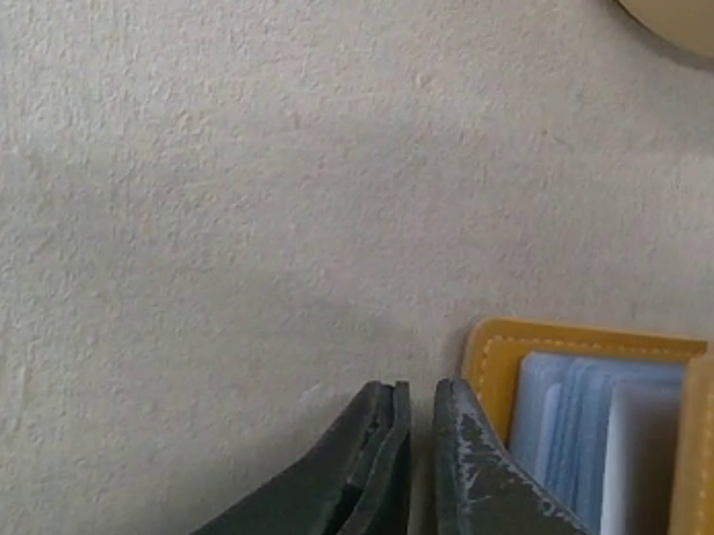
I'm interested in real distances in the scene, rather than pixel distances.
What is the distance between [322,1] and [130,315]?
0.193 feet

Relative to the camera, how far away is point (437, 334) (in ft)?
0.517

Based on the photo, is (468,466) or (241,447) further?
(241,447)

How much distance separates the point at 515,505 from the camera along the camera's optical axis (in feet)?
0.291

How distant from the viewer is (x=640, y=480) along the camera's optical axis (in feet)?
0.464

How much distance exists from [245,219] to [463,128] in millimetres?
42

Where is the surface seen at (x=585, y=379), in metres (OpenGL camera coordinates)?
(0.039, -0.019, -0.146)

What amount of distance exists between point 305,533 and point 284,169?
75mm

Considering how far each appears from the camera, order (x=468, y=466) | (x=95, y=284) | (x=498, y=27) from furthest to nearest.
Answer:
(x=498, y=27) → (x=95, y=284) → (x=468, y=466)

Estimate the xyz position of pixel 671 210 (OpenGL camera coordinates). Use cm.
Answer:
(6.4, 1.2, -17.4)

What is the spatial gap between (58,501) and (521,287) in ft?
0.277

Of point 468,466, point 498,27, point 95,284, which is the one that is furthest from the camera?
point 498,27

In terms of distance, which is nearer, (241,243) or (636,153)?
(241,243)

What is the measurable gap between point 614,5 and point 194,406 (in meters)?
0.107

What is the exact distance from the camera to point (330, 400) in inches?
5.95

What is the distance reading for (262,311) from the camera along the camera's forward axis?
146mm

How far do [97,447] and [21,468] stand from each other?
0.41 inches

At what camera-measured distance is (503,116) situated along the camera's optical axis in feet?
0.523

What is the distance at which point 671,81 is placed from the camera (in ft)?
0.565

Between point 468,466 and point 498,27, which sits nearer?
point 468,466

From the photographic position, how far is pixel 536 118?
16.2 cm

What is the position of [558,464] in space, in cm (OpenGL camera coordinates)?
(3.4, -3.3, -14.6)

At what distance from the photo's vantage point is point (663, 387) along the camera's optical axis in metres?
0.145
